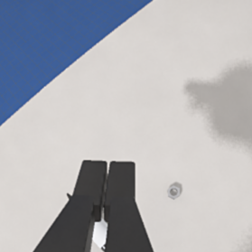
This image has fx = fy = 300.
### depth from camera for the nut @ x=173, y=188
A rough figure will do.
about 243 mm

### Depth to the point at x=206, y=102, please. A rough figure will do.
about 275 mm

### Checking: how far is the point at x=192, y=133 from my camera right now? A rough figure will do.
about 265 mm

